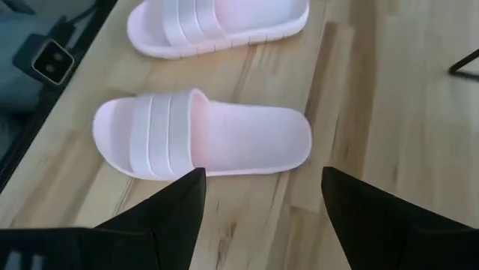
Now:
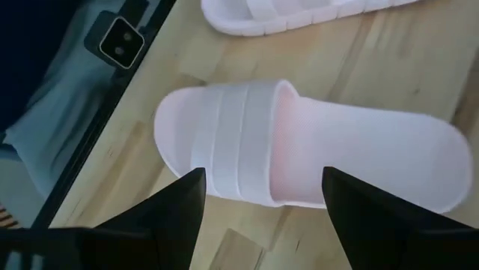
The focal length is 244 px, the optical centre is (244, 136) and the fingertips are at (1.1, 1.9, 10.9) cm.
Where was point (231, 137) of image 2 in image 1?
[162, 132]
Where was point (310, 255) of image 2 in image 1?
[225, 213]
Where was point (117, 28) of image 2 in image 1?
[48, 49]
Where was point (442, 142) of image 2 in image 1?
[296, 124]
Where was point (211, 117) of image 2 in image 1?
[144, 119]
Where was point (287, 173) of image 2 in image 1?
[205, 155]
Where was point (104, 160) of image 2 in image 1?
[37, 167]
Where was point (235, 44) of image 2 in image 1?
[157, 65]
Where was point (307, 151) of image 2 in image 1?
[217, 138]
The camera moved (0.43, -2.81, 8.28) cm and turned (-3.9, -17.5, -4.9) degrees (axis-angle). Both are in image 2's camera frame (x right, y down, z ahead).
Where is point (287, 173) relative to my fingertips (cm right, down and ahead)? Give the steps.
Match in image 1: (205, 155)
Lens distortion: small
Without the rotation = (205, 155) rotated by (3.9, 17.5, 4.9) degrees = (279, 138)
Parallax in y = 138 - 173 = -35 px
Pixels from centre = 138 - 136 = 2 px
Depth = (focal length * move down - pixels from centre * move ahead) / parallax = (244 * (-2.81) - 2 * 8.28) / (-35) = (-685.64 - 16.56) / (-35) = -702.2 / (-35) = 20.1 cm
Right of the camera = (x - centre x) * depth / focal length = (287 - 244) * 20.1 / 244 = 3.5 cm
Down from the camera = (y - centre y) * depth / focal length = (173 - 136) * 20.1 / 244 = 3.0 cm
Offset = (right, down, depth) - fingertips = (3.5, 3.0, 20.1) - (1.1, 1.9, 10.9) = (2.4, 1.1, 9.2) cm
Is that point where the fingertips would close? no
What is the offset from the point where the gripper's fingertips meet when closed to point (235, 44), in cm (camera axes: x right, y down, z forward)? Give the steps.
Match in image 1: (157, 65)
Lens distortion: small
Without the rotation = (157, 65) rotated by (3.9, 17.5, 4.9) degrees = (241, 47)
Parallax in x = 241 - 235 = 6 px, too small to triangulate
Estimated depth ≈ 26.8 cm
Right of the camera = (x - centre x) * depth / focal length = (235 - 244) * 26.8 / 244 = -1.0 cm
Down from the camera = (y - centre y) * depth / focal length = (44 - 136) * 26.8 / 244 = -10.1 cm
Offset = (right, down, depth) - fingertips = (-1.0, -10.1, 26.8) - (1.1, 1.9, 10.9) = (-2.1, -12.0, 15.9) cm
Is that point where the fingertips would close? no
